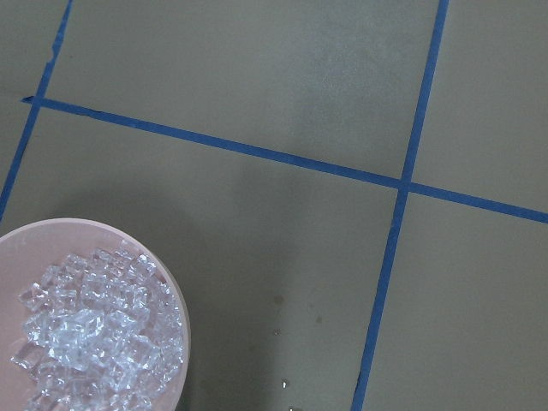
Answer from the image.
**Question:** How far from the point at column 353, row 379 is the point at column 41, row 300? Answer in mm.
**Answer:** Roughly 301 millimetres.

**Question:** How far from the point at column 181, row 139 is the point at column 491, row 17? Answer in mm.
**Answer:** Roughly 356 millimetres.

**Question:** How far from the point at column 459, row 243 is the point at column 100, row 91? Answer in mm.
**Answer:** Roughly 406 millimetres.

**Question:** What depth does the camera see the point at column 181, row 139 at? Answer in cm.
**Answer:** The point at column 181, row 139 sits about 41.8 centimetres away.

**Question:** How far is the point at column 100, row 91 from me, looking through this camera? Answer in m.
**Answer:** The point at column 100, row 91 sits about 0.430 metres away.

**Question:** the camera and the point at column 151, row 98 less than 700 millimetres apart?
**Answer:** Yep

